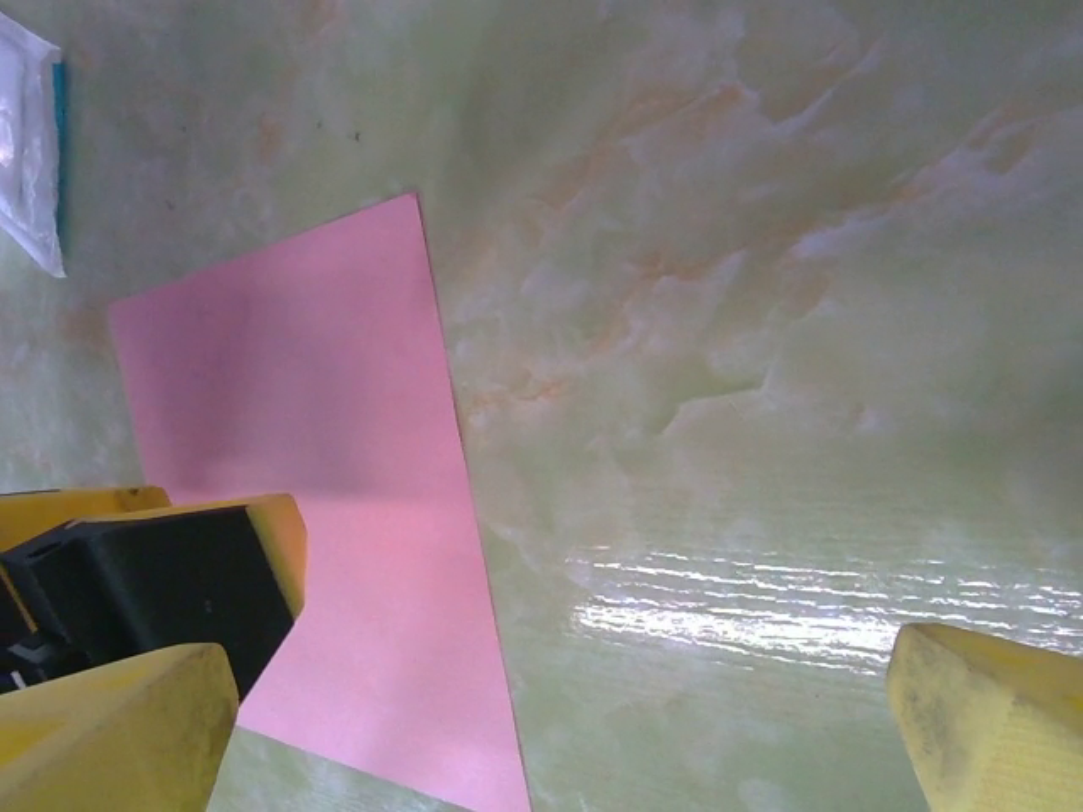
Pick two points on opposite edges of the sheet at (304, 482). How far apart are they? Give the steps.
Actual span ≈ 19.5 cm
Endpoints: (262, 251), (357, 766)
Span in the image = √((357 - 262)² + (766 - 251)²) = 524 px
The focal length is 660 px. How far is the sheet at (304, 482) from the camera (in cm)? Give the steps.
Depth = focal length · actual span / span in the image = 660 · 19.5 / 524 = 24.6 cm
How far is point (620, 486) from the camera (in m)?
0.164
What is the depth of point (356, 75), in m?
0.186
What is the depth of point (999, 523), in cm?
12.1
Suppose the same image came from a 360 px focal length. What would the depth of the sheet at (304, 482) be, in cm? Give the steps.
Depth = focal length · actual span / span in the image = 360 · 19.5 / 524 = 13.4 cm
